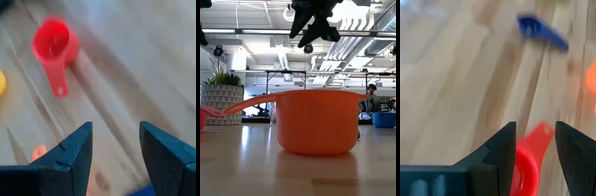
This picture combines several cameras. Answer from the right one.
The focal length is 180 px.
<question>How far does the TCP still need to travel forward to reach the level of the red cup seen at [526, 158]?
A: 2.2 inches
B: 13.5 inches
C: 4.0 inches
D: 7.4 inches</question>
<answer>C</answer>
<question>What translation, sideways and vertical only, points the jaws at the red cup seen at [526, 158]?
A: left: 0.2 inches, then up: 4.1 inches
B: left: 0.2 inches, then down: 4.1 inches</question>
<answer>B</answer>
